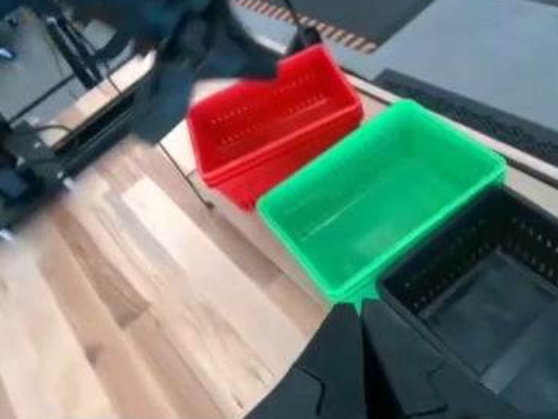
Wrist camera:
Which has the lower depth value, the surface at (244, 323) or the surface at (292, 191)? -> surface at (292, 191)
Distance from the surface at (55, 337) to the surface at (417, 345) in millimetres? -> 553
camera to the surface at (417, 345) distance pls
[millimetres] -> 80
